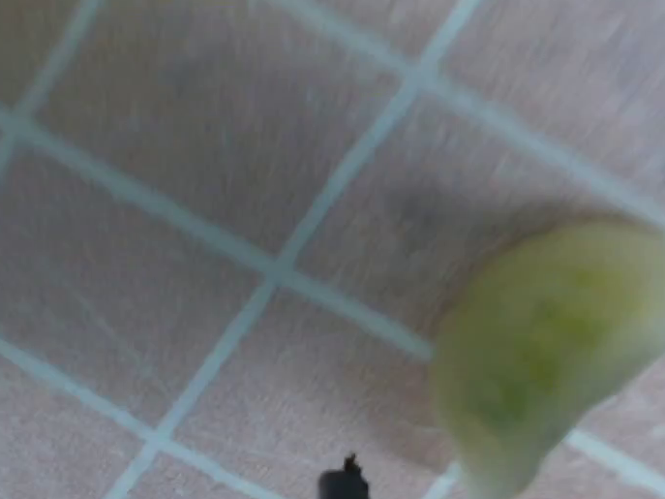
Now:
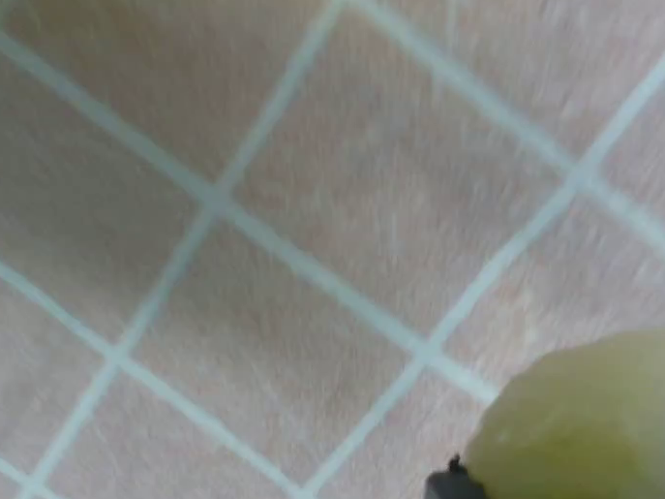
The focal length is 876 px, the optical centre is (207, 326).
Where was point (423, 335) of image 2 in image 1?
[272, 253]
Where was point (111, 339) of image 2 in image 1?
out of view
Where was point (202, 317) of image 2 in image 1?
[17, 249]
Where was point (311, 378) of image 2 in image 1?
[148, 311]
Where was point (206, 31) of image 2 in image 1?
out of view
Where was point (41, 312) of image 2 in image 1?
out of view
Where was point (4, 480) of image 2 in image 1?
out of view
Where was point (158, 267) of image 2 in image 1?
out of view
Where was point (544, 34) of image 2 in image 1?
out of view
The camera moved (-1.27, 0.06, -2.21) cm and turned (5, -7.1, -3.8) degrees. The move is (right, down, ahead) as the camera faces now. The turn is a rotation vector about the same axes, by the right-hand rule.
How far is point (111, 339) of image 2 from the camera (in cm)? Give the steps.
Same point in image 1: out of view, so can't triangulate
Depth ≈ 18.8 cm
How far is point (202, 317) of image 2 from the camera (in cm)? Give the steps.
Same point in image 1: (17, 249)
Lens distortion: small
With the camera's turn undone = (17, 249) rotated by (-5, 7.1, 3.8) degrees = (132, 318)
Shift in x = 132 - 202 = -70 px
Pixels from centre = 132 - 207 = -75 px
Depth = (focal length * move right - pixels from centre * move ahead) / shift = (876 * (-1.27) - (-75) * (-2.21)) / (-70) = (-1112.52 - 165.75) / (-70) = -1278.27 / (-70) = 18.3 cm
